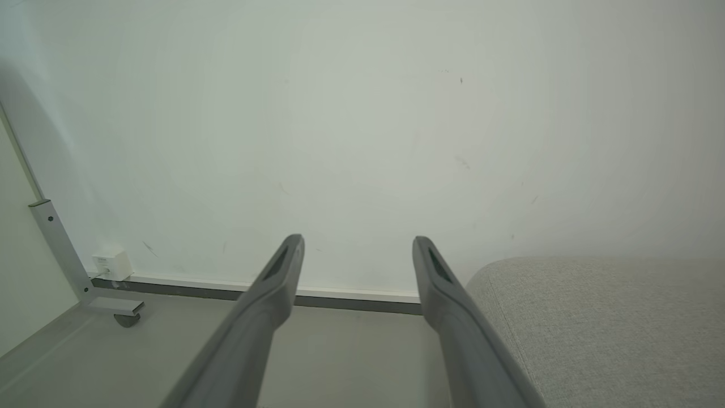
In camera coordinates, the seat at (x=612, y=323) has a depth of 27.5 cm.
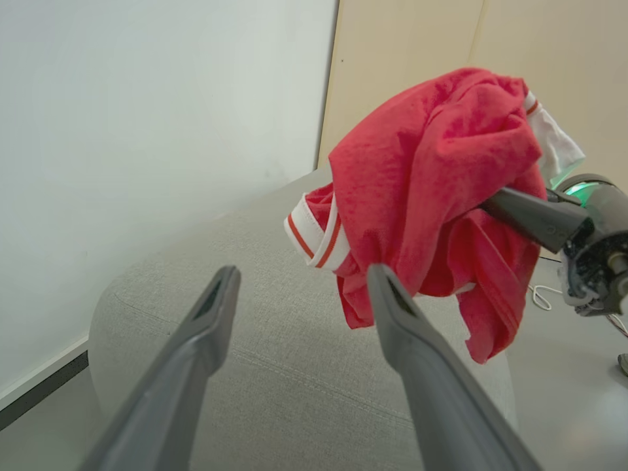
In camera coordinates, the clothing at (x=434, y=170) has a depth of 15.8 cm.
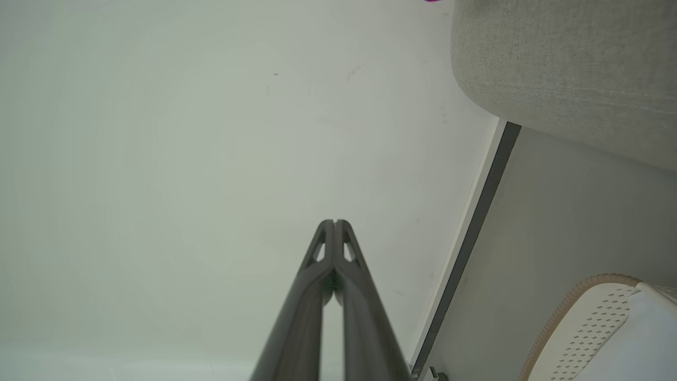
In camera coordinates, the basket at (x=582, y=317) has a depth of 33.4 cm.
